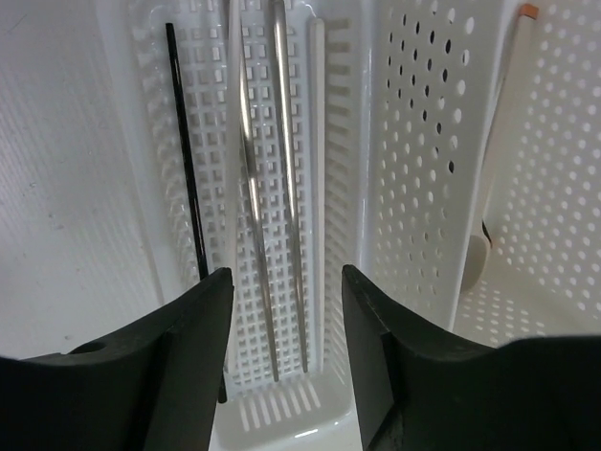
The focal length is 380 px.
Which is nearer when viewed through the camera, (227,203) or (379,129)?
(379,129)

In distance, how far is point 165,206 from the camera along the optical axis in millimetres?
194

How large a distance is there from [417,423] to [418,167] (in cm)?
10.8

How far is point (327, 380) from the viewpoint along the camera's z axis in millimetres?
273

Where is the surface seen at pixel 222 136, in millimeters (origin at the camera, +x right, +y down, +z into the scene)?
(-39, -44, 188)

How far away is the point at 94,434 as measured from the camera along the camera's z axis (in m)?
0.055

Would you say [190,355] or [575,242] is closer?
[190,355]

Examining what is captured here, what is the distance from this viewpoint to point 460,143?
12.6cm

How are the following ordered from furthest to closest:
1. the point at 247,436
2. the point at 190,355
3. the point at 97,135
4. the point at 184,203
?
1. the point at 247,436
2. the point at 184,203
3. the point at 97,135
4. the point at 190,355

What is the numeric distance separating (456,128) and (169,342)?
109mm

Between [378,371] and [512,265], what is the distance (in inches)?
8.90

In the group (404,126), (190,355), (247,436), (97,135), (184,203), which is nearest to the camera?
(190,355)

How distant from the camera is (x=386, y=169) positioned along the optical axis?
170 mm

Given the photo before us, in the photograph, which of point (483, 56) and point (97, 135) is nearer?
point (483, 56)

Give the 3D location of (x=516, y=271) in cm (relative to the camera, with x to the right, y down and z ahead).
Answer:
(14.9, 3.2, 26.0)

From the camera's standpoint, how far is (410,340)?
75mm

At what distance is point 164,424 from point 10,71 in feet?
0.524

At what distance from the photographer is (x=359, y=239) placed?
7.82 inches

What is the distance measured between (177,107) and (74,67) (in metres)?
0.044

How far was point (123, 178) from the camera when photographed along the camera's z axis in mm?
185

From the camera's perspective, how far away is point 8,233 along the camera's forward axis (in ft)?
0.585

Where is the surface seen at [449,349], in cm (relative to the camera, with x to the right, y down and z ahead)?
(2.7, 2.2, 6.8)

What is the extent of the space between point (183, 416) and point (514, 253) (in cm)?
24.9
